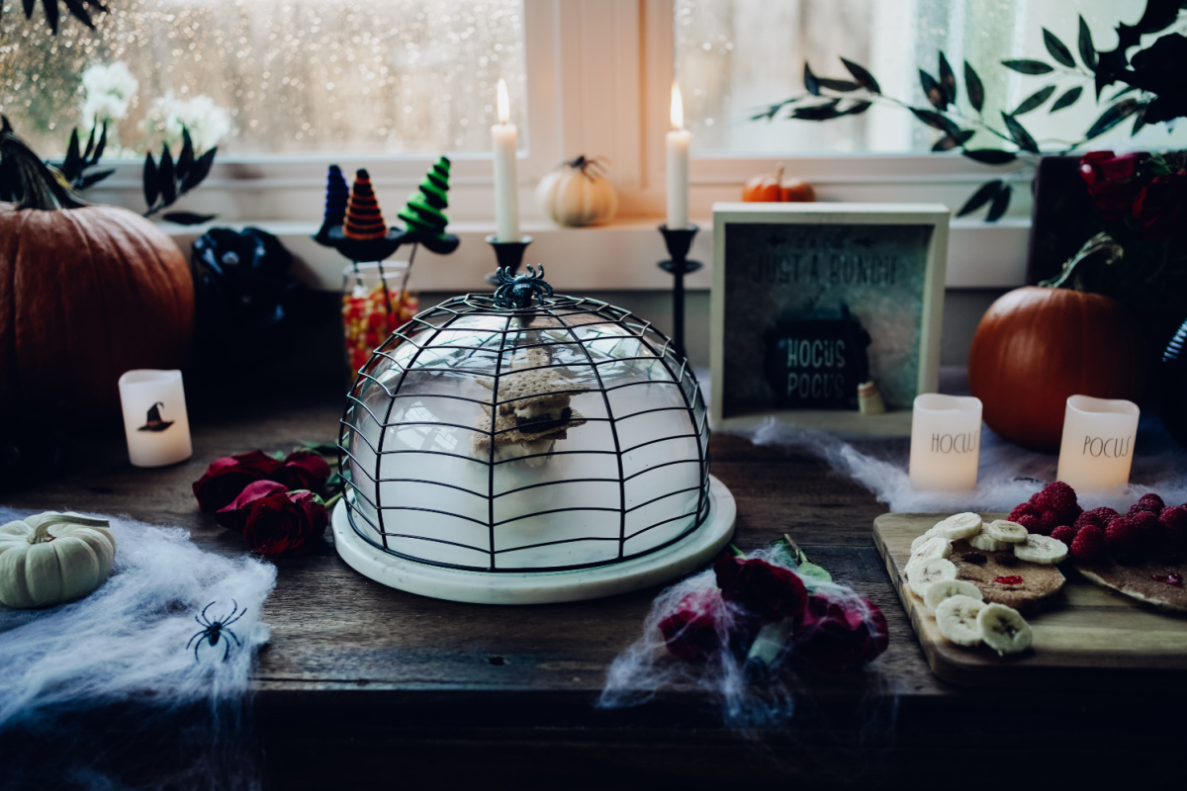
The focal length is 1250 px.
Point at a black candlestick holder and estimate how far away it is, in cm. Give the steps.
Position in the image: (678, 274)
Opposite edges: (678, 351), (679, 227)
Size in the image = sqrt((679 - 678)^2 + (351 - 227)^2) = 124 px
Physical size ≈ 12.1 cm
Distance = focal length * physical size / size in the image = 1250 * 12.1 / 124 = 122.0 cm
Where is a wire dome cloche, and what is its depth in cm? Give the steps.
Position in the image: (526, 454)
Opposite edges: (340, 447), (707, 458)
Size in the image = sqrt((707 - 340)^2 + (458 - 447)^2) = 367 px
Physical size ≈ 26.8 cm
Distance = focal length * physical size / size in the image = 1250 * 26.8 / 367 = 91.3 cm
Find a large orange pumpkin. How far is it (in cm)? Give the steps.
Position in the image: (1051, 360)
Opposite edges: (972, 394), (1136, 324)
Size in the image = sqrt((1136 - 972)^2 + (394 - 324)^2) = 178 px
Physical size ≈ 15.9 cm
Distance = focal length * physical size / size in the image = 1250 * 15.9 / 178 = 111.7 cm
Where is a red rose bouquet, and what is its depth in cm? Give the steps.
Position in the image: (272, 497)
Opposite edges: (194, 494), (336, 499)
Size in the image = sqrt((336 - 194)^2 + (499 - 494)^2) = 142 px
Physical size ≈ 11.3 cm
Distance = focal length * physical size / size in the image = 1250 * 11.3 / 142 = 99.5 cm
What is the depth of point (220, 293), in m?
1.312
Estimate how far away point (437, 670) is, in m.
0.811
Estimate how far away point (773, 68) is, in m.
1.388
